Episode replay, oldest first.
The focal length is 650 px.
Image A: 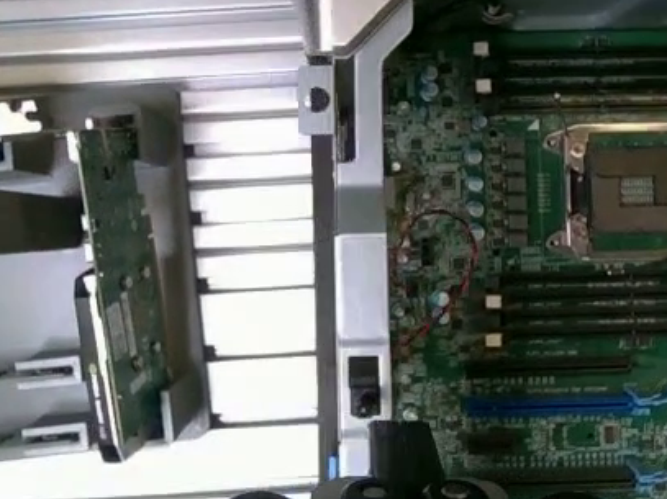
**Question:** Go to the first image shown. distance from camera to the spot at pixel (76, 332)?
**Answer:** I'd say 375 mm.

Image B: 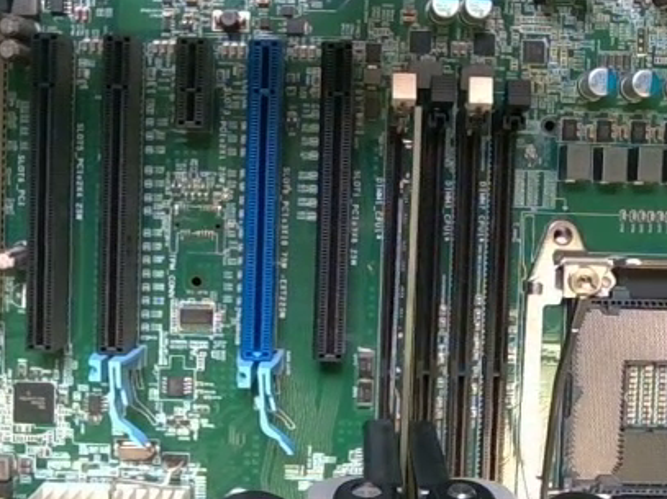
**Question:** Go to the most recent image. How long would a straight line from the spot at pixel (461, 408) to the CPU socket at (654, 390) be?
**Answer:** Roughly 59 mm in a straight line.

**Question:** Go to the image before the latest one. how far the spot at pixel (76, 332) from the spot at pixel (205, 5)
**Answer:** That's roughly 206 mm.

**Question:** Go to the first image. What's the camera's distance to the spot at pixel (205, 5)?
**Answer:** It's 378 mm away.

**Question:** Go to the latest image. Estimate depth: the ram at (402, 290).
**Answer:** It's about 191 mm away.

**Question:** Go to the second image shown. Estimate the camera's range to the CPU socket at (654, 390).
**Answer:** Roughly 193 mm.

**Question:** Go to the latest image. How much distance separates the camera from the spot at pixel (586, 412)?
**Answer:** It's about 194 mm away.

